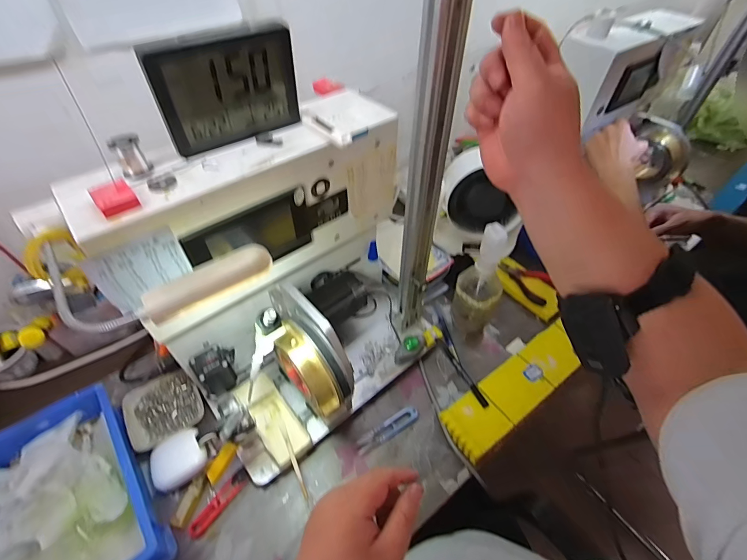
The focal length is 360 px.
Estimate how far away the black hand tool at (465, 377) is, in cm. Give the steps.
Edges: (438, 339), (487, 408)
Actual span across the line of sight ≈ 12.8 cm
Apparent span = √((487 - 438)² + (408 - 339)²) = 85 px
Distance from the camera = focal length · actual span / apparent span = 360 · 12.8 / 85 = 54.2 cm
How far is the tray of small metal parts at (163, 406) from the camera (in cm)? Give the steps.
Edges: (125, 428), (199, 391)
Actual span across the line of sight ≈ 12.0 cm
Apparent span = √((199 - 125)² + (428 - 391)²) = 83 px
Distance from the camera = focal length · actual span / apparent span = 360 · 12.0 / 83 = 52.0 cm
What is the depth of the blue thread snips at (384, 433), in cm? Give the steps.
Edges: (357, 450), (417, 410)
Actual span across the line of sight ≈ 10.4 cm
Apparent span = √((417 - 357)² + (450 - 410)²) = 72 px
Distance from the camera = focal length · actual span / apparent span = 360 · 10.4 / 72 = 52.0 cm
